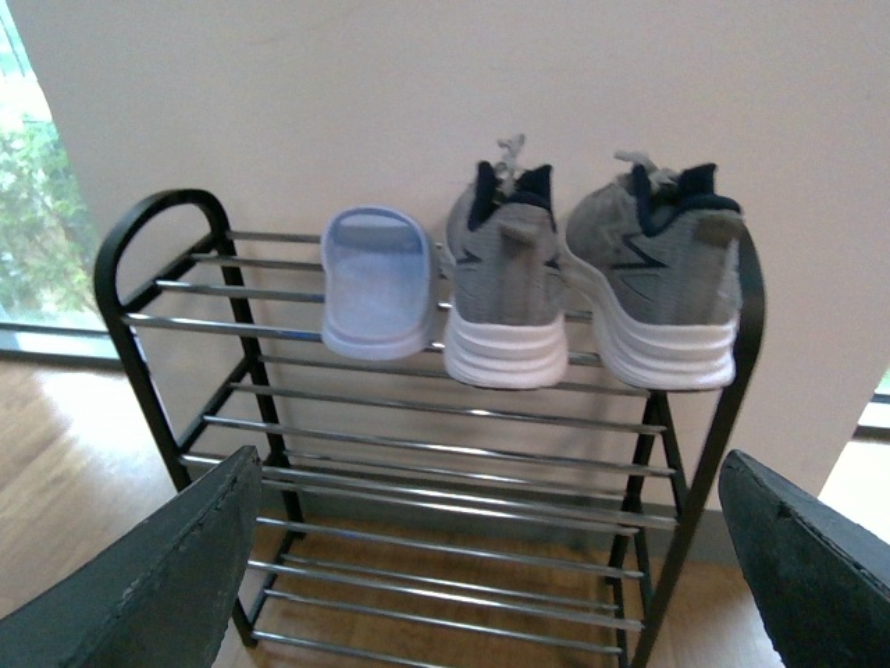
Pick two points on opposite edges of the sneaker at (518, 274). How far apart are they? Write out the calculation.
Real size ~ 7.3 cm
Edges: (451, 276), (559, 274)
Size in pixels = sqrt((559 - 451)**2 + (276 - 274)**2) = 108 px
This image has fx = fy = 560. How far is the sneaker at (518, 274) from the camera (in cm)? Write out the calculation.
Depth = focal length * real size / size in pixels = 560 * 7.3 / 108 = 37.9 cm
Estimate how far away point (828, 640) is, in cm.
7.5
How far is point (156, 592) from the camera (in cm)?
6.8
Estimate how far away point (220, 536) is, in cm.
8.2
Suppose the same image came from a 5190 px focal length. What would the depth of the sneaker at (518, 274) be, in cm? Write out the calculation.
Depth = focal length * real size / size in pixels = 5190 * 7.3 / 108 = 350.8 cm
